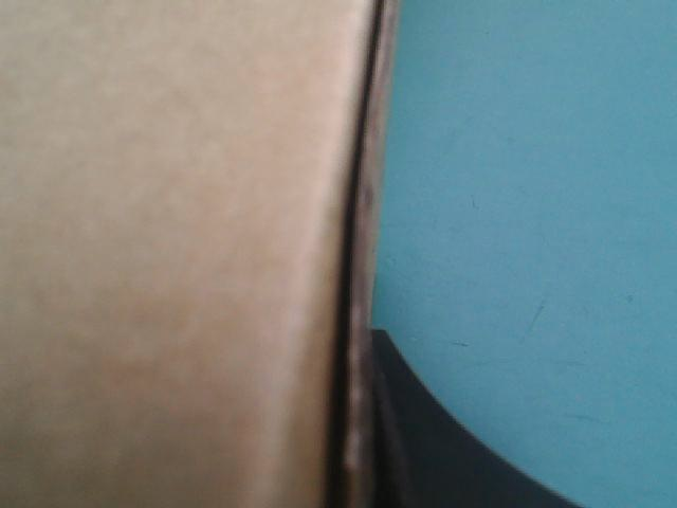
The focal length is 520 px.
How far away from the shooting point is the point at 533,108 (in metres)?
0.25

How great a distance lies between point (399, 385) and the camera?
0.09 meters

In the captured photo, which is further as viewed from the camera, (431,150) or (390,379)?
(431,150)

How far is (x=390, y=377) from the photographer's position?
0.10m

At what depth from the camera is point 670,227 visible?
0.23 m

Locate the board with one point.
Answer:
(169, 255)

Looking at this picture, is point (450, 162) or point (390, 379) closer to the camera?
point (390, 379)

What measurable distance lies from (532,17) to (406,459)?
0.25 m

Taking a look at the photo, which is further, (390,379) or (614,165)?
(614,165)

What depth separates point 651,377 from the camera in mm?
211

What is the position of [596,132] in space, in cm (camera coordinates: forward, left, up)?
(24.3, -11.9, 4.5)

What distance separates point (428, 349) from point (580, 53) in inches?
6.31

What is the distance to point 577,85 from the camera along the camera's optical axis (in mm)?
251

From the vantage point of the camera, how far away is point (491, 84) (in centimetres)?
25.7

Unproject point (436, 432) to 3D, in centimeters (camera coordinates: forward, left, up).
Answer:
(7.9, -1.5, -3.0)

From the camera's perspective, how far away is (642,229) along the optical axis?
228 millimetres

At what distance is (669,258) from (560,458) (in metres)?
0.10
